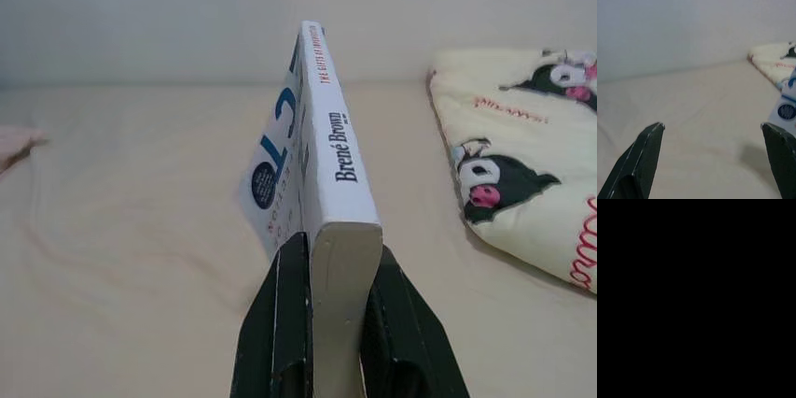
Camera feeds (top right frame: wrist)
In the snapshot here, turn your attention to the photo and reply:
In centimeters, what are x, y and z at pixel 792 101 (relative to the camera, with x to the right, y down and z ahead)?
(19.3, 0.4, 33.3)

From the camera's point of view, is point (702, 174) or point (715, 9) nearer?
point (702, 174)

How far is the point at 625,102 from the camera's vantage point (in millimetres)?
820

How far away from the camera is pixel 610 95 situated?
34.19 inches

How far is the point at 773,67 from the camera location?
0.86 metres

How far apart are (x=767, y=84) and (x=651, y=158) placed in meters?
0.83

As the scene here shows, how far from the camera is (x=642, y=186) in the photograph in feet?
0.24

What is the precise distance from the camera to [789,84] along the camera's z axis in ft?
1.08

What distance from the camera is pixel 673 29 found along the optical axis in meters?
0.90

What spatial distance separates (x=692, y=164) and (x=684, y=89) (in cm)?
42.2

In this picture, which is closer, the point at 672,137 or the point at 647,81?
the point at 672,137

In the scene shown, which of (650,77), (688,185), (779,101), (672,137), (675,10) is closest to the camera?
(779,101)

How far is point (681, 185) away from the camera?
47.0 cm

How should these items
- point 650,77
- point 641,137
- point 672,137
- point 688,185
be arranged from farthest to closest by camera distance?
point 650,77
point 672,137
point 688,185
point 641,137

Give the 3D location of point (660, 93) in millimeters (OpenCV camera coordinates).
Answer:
(-181, -31, 849)

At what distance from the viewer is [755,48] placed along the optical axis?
1006mm

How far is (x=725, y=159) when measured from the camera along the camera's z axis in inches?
20.37

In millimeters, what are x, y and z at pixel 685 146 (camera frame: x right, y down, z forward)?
(-38, 159, 571)

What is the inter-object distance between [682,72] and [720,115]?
1.387 ft

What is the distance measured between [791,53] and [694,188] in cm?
89.2

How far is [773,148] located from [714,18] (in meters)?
0.93

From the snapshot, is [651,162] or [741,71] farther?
[741,71]

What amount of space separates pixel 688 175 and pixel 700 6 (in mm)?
786
